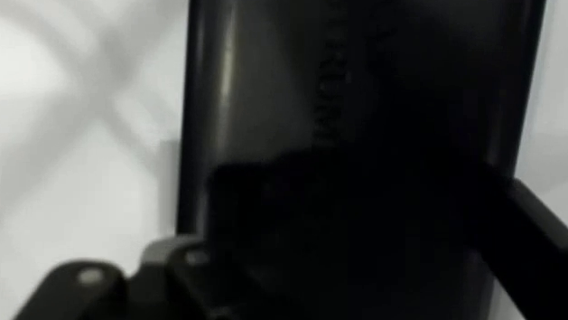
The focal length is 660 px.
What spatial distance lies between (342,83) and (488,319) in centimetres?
8.4

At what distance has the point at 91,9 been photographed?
0.543 feet

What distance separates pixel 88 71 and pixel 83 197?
0.113ft

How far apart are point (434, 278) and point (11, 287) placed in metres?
0.116

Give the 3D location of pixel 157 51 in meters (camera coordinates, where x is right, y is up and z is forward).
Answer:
(-0.033, 0.028, 0.169)

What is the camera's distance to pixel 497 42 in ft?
0.508

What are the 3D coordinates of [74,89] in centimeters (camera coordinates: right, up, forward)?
(-5.5, 1.8, 17.0)

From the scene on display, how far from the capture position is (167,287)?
119 millimetres

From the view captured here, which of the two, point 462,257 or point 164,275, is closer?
point 164,275

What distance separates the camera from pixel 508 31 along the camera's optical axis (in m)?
0.154

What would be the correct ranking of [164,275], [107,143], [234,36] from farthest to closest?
[107,143] > [234,36] > [164,275]

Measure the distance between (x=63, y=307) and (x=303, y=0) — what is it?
0.084 meters

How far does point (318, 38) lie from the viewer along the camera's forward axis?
5.95 inches

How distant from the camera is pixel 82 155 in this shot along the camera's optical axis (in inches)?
6.89

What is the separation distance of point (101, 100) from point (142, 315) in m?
0.076

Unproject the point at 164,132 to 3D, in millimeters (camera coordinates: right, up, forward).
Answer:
(-32, 7, 175)

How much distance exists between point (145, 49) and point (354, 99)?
56 mm

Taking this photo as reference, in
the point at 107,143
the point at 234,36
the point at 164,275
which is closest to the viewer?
the point at 164,275

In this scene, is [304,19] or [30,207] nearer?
[304,19]

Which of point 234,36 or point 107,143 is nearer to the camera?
point 234,36

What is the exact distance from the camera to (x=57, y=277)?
11.2cm

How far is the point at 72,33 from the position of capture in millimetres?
167

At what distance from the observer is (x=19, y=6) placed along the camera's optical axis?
0.164 metres
